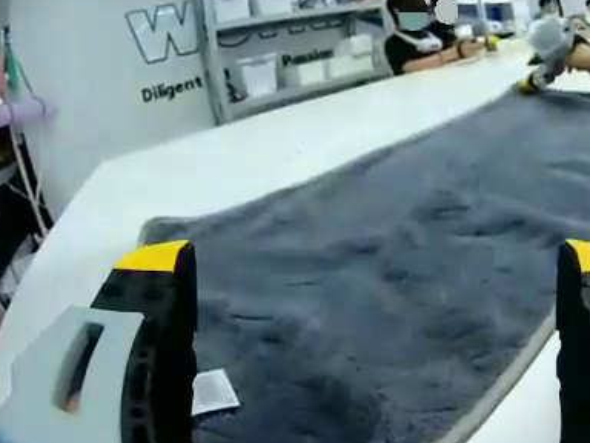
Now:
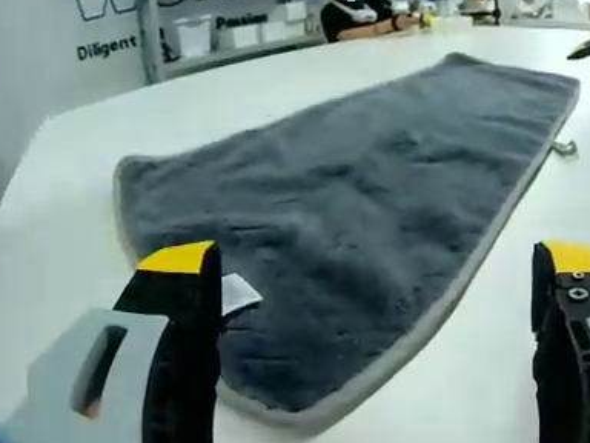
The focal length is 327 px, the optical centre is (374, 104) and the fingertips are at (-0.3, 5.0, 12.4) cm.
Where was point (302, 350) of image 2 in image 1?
out of view
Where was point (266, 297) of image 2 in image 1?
[245, 402]
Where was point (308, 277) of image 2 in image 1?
[296, 386]
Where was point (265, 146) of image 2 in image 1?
[296, 210]
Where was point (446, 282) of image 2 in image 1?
[453, 419]
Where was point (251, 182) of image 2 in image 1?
[270, 256]
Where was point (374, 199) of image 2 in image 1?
[397, 290]
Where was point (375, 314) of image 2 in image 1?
out of view
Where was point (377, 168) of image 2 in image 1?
[410, 244]
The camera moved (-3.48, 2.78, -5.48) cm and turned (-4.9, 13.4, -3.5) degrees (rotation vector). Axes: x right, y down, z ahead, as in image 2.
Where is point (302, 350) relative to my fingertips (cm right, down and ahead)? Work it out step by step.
Match in image 1: out of view, so can't triangulate
Depth ≈ 11.4 cm
Right of the camera ≈ -3.3 cm
Down from the camera ≈ 11.1 cm
From the fingertips = (right, down, depth) − fingertips = (-3.3, 11.1, 11.4) − (-0.3, 5.0, 12.4) = (-3.0, 6.1, -1.0) cm
Between the fingers? no
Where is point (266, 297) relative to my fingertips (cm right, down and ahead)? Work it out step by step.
Match in image 1: (245, 402)
Lens distortion: too large to triangulate
Depth ≈ 14.7 cm
Right of the camera ≈ -5.8 cm
Down from the camera ≈ 10.4 cm
From the fingertips = (right, down, depth) − fingertips = (-5.8, 10.4, 14.7) − (-0.3, 5.0, 12.4) = (-5.5, 5.4, 2.3) cm
Between the fingers? no
